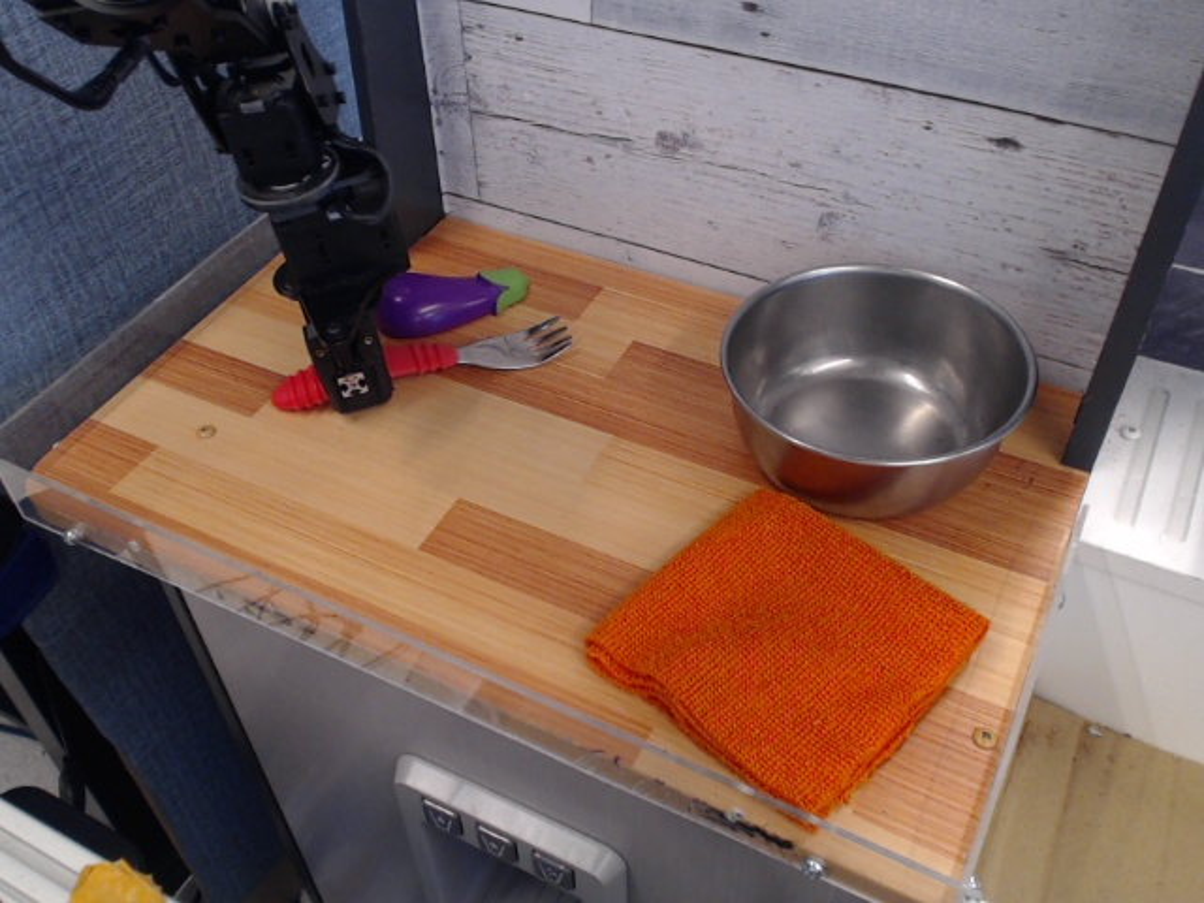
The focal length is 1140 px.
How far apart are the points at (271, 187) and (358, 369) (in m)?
0.076
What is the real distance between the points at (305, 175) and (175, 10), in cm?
11.2
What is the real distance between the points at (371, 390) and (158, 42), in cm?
17.7
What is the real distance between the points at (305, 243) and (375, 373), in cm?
6.4
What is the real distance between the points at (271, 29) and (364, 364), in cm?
14.2
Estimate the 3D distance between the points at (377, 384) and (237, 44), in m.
0.166
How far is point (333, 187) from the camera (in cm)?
42.9
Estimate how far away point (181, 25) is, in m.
0.341
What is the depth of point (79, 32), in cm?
33.9
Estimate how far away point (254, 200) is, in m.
0.424
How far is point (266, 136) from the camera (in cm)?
41.1
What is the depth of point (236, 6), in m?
0.354
